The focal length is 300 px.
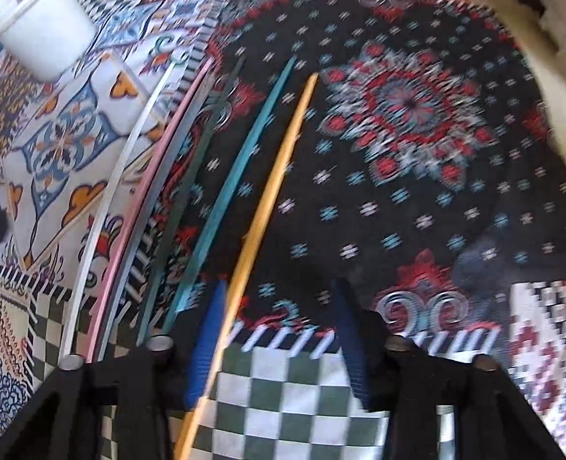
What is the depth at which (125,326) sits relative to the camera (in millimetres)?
136

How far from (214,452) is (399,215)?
14.5cm

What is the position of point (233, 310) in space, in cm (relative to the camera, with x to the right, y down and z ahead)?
(-2.2, 3.6, 13.2)

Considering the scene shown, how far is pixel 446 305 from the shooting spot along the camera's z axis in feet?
0.395

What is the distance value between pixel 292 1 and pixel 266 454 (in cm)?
29.6

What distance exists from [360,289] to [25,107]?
0.341m

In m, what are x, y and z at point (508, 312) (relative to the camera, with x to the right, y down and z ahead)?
(0.110, 0.042, 0.114)

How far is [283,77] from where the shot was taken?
16.4cm

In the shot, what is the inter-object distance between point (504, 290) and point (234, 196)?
5.66 inches

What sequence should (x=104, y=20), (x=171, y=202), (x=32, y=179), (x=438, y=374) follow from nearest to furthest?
(x=438, y=374) < (x=171, y=202) < (x=32, y=179) < (x=104, y=20)

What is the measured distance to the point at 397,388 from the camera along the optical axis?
0.064m

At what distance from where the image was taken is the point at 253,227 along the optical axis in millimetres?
141

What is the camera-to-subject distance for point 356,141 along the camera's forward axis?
148mm

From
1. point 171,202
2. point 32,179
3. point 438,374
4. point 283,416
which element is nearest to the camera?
point 438,374

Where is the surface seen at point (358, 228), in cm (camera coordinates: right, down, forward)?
(3.4, 0.0, 13.6)

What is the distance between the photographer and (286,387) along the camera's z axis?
12.1 cm

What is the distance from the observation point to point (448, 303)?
0.121 m

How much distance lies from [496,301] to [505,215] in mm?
45

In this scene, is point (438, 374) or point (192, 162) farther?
point (192, 162)

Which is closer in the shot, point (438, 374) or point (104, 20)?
point (438, 374)

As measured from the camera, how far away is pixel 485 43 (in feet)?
0.523

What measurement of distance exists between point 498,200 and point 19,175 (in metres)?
0.338
